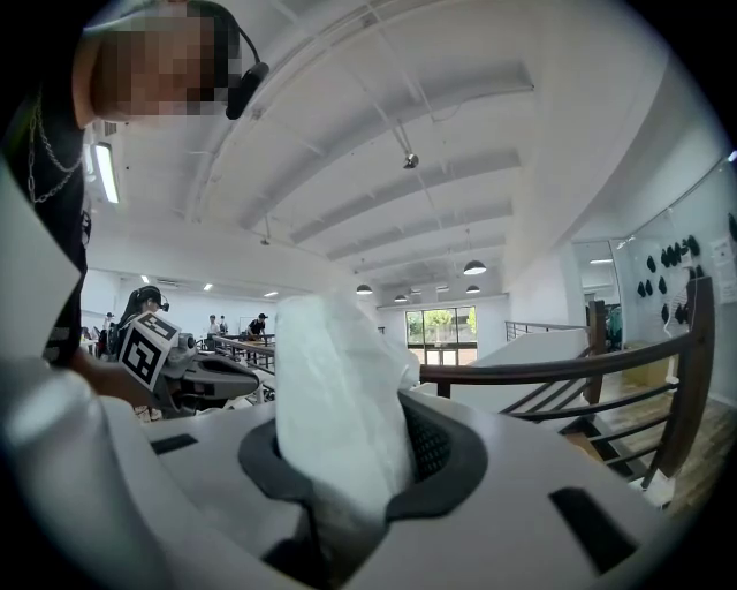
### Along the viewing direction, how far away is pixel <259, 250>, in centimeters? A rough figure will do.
~438 centimeters

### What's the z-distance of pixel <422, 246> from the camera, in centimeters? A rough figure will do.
~521 centimeters

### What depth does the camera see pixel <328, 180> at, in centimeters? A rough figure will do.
~271 centimeters

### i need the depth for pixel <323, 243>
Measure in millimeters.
~5164 millimeters

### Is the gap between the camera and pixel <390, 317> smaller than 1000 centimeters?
Yes

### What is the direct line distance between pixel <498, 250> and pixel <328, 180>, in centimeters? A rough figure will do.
~549 centimeters

